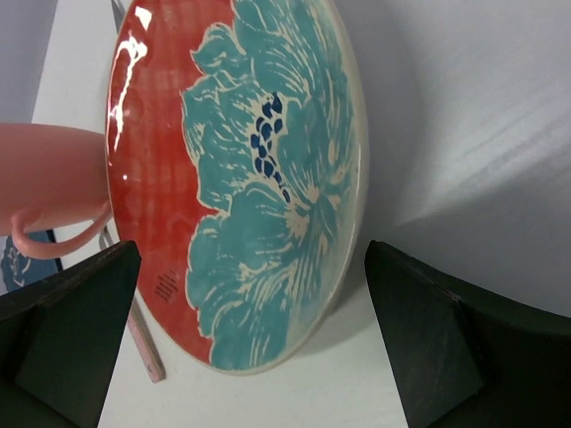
Q1. Swiping the fork handle near (147, 346) toward the gripper: right or left, from the camera's view?
A1. Right

Q2. Is pulling the mug near (32, 181) to the left in the photo a way to move it away from the fork handle near (147, 346)?
A2. Yes

